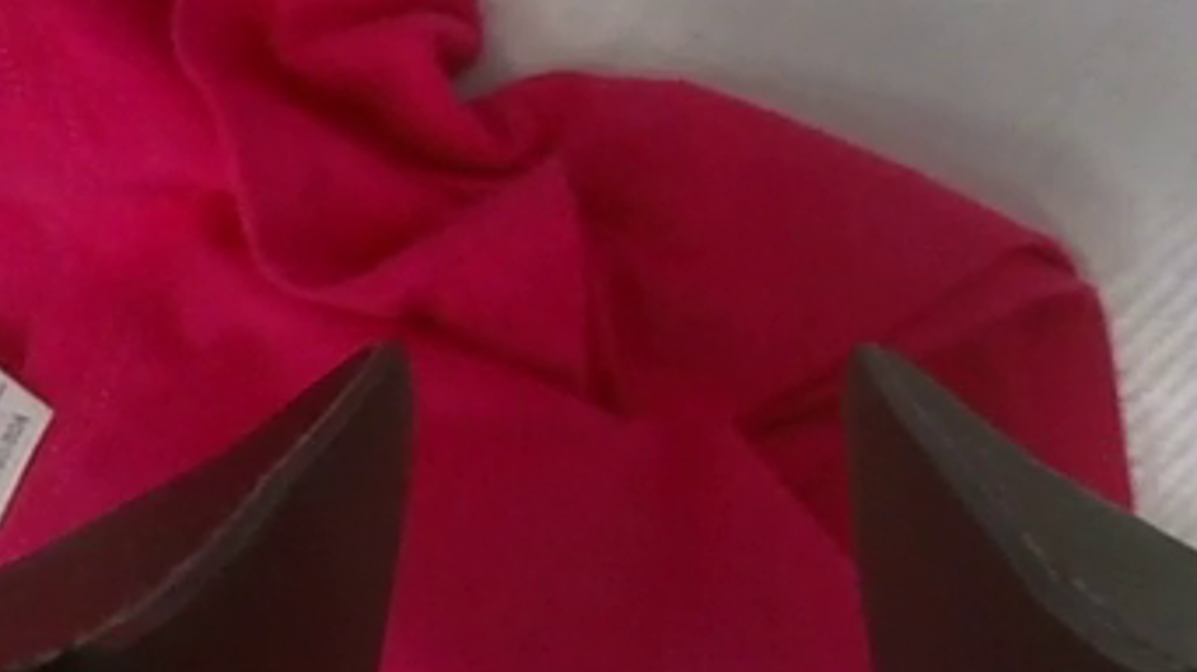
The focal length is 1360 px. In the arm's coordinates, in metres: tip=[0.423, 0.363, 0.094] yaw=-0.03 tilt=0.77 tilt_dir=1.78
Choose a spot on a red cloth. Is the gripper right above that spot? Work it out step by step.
Red cloth: pixel (113, 106)
Where the gripper would land: (721, 256)
Error right in the image ~ -0.093 m
Error up in the image ~ 0.023 m
Image right, in the arm's axes = (cos(yaw), sin(yaw)) = (cos(-0.03), sin(-0.03)) = (1.000, -0.030)
Image up, in the arm's axes = (-sin(yaw), cos(yaw)) = (0.030, 1.000)
Move = error right * image right + error up * image up = -0.093 * (1.000, -0.030) + 0.023 * (0.030, 1.000) = (-0.092, 0.026) m
Goal = tip + move = (0.423, 0.363) + (-0.092, 0.026) = (0.331, 0.389) m
Distance to move = sqrt((-0.092)**2 + 0.026**2) = 0.096 m
Lined up (within 0.02 m)? 0.096 >= 0.02, so no
